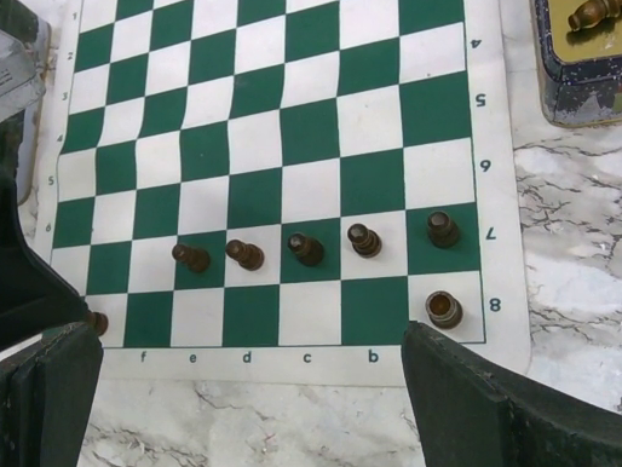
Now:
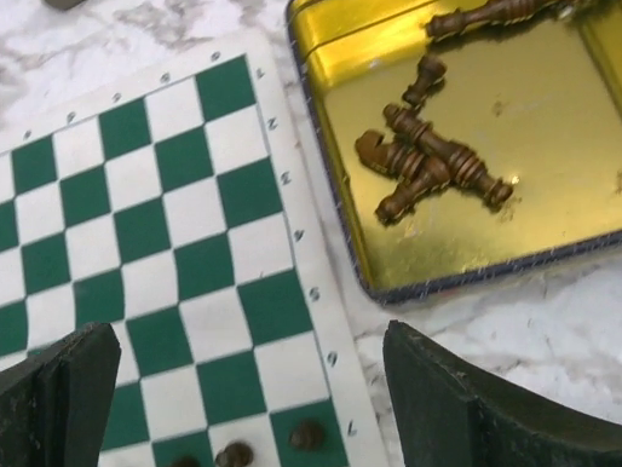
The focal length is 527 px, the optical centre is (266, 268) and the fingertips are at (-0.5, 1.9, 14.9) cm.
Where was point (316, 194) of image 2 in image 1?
[503, 7]
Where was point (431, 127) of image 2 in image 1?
out of view
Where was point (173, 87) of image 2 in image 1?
out of view
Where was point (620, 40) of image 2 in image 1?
out of view
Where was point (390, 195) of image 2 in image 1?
out of view
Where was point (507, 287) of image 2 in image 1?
out of view
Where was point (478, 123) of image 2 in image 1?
out of view
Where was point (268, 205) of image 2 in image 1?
[448, 14]
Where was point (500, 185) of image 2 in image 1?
out of view
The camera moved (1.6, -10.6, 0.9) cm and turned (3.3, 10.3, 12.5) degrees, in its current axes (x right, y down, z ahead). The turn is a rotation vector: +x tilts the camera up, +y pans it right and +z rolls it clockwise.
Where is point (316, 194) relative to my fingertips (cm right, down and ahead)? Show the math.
Match in image 1: (503, 7)
Lens distortion: small
Corrected for the turn = (503, 7) rotated by (-3.3, -10.3, -12.5) degrees = (340, 24)
Disparity in y = 24 - 194 = -170 px
Pixels from centre = 24 - 268 = -244 px
Depth = (focal length * move down - pixels from centre * move ahead) / disparity = (527 * (-10.6) - (-244) * 0.9) / (-170) = (-5586.2 - (-219.6)) / (-170) = -5366.6 / (-170) = 31.6 cm
Right of the camera = (x - centre x) * depth / focal length = (316 - 266) * 31.6 / 527 = 3.0 cm
Down from the camera = (y - centre y) * depth / focal length = (194 - 268) * 31.6 / 527 = -4.4 cm
Offset = (right, down, depth) - fingertips = (3.0, -4.4, 31.6) - (-0.5, 1.9, 14.9) = (3.5, -6.3, 16.7) cm
If I closed now, would that point be between the fingertips? no
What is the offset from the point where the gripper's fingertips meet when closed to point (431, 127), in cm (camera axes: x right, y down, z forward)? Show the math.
Match in image 1: out of view, so can't triangulate
Estimated depth ~ 28.1 cm
Right of the camera = (x - centre x) * depth / focal length = (431 - 266) * 28.1 / 527 = 8.8 cm
Down from the camera = (y - centre y) * depth / focal length = (127 - 268) * 28.1 / 527 = -7.5 cm
Offset = (right, down, depth) - fingertips = (8.8, -7.5, 28.1) - (-0.5, 1.9, 14.9) = (9.3, -9.4, 13.2) cm
If I closed now, would that point be between the fingertips? no
